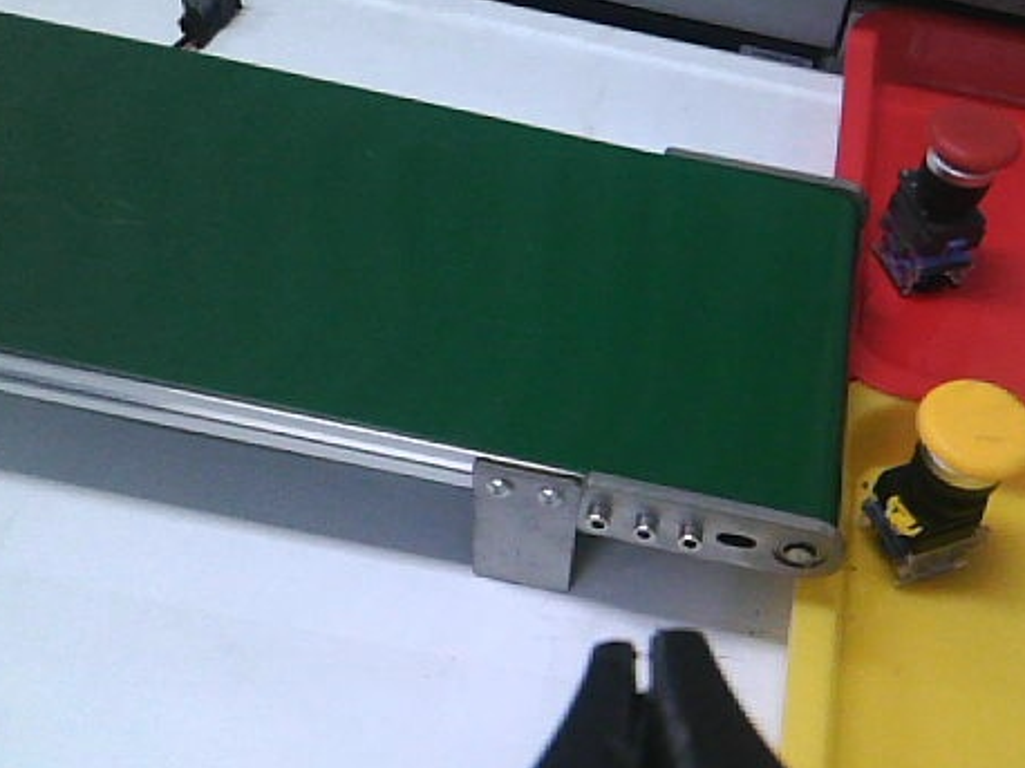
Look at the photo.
the way the red button at x=974, y=135 has to move sideways to be horizontally centred in the shot: left.
Answer: to be horizontally centred in the photo, the yellow button at x=974, y=426 moves left.
Looking at the image, the yellow button at x=974, y=426 is positioned relative to the red button at x=974, y=135 in this vertical direction: down.
